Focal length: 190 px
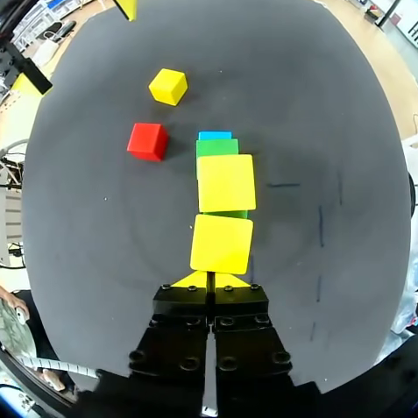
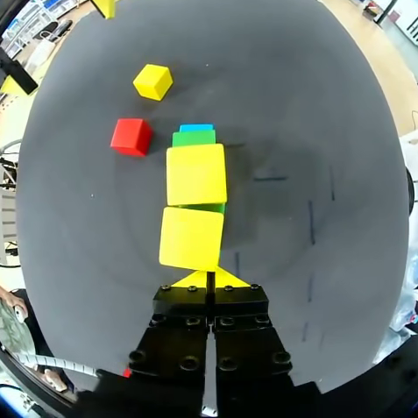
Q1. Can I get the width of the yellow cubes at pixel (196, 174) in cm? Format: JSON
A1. {"result_cm": 3.0}

